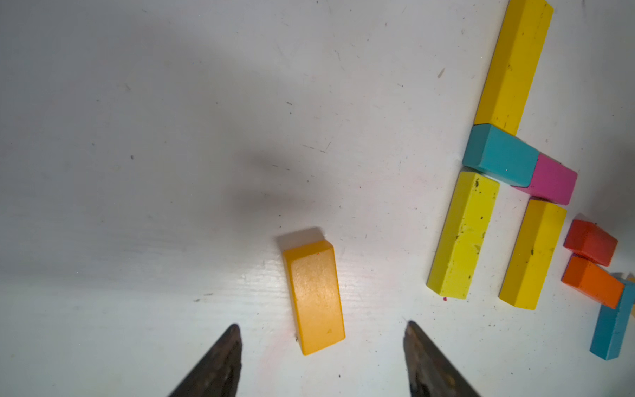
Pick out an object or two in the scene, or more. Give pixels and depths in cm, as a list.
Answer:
- amber block [315,295]: 14.1 cm

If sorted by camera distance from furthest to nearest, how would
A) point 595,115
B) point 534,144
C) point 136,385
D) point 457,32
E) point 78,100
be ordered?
point 595,115 → point 534,144 → point 457,32 → point 136,385 → point 78,100

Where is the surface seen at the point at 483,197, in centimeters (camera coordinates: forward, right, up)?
(17.3, 12.2, 0.1)

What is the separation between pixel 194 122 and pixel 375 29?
0.118 m

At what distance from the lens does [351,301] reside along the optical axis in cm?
16.6

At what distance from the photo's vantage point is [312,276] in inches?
5.47

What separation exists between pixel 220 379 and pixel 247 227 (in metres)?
0.074

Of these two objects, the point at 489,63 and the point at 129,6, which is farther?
the point at 489,63

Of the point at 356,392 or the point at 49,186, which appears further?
the point at 356,392

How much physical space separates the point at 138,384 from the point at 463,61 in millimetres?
279

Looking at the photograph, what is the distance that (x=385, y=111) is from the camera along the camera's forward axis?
154 millimetres

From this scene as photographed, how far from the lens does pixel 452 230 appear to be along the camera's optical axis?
0.175m

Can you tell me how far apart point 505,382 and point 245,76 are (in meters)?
0.349

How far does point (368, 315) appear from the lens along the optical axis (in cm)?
17.3

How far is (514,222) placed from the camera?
20.9 centimetres

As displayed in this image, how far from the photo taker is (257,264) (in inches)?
5.61

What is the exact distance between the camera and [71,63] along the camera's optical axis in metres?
0.105

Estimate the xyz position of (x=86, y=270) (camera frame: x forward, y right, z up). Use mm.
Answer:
(117, -113, -33)
